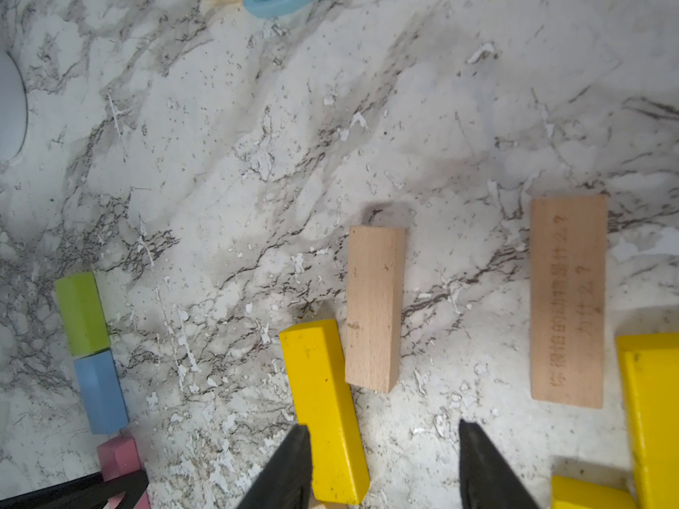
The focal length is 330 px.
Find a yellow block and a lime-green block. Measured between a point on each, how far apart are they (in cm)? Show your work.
Yellow block: at (310, 341), depth ≈ 17.3 cm
Lime-green block: at (76, 288), depth ≈ 25.7 cm
Gap in the image plane ≈ 20.2 cm
Depth gap = 25.7 − 17.3 = 8.4 cm
Total distance = √(gap in the image plane² + depth gap²) = √(20.2² + 8.4²) = 21.9 cm
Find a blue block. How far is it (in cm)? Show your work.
Pixel: (101, 396)
Edge pixels: (91, 355), (112, 433)
Size in pixels = √((112 − 91)² + (433 − 355)²) = 81 px
Physical size ≈ 6.1 cm
Depth = focal length × physical size / size in pixels = 330 × 6.1 / 81 = 24.9 cm
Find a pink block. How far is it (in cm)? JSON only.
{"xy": [118, 453], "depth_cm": 25.6}
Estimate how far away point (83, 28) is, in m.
0.24
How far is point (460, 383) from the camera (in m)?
0.16
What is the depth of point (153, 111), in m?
0.22
